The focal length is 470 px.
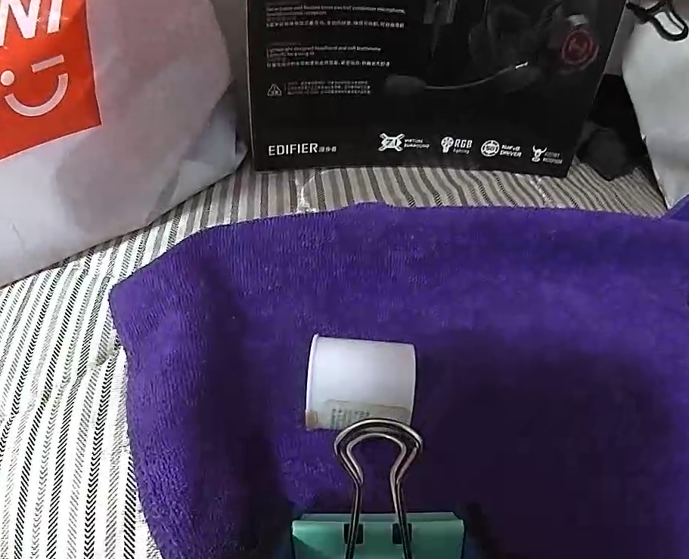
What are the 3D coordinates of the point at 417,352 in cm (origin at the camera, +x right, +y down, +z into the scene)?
(2.7, 2.7, 16.8)

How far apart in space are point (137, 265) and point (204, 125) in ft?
0.269

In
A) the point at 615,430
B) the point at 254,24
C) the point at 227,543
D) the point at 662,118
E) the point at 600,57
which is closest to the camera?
the point at 227,543

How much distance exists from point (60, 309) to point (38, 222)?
0.044m

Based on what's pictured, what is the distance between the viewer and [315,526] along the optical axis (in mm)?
95

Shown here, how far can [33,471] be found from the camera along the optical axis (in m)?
0.134

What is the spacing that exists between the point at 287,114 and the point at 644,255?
202 millimetres

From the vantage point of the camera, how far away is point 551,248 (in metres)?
0.191

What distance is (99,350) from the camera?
0.584ft

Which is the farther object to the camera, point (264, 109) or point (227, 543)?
point (264, 109)

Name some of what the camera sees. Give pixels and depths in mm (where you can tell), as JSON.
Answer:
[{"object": "striped bedding", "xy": [6, 440], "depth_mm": 144}, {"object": "purple towel", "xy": [535, 364], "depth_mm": 166}, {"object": "white Miniso bag", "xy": [6, 84]}, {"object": "black headset box", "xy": [437, 16], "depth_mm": 218}, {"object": "small white cylinder", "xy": [361, 383], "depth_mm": 129}]

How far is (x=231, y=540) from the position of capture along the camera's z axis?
0.316ft

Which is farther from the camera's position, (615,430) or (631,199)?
(631,199)

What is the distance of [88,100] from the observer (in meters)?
0.154

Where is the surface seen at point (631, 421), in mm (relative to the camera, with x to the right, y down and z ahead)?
(111, 49, 148)

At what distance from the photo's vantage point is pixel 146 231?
9.29 inches

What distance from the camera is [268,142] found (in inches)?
10.29
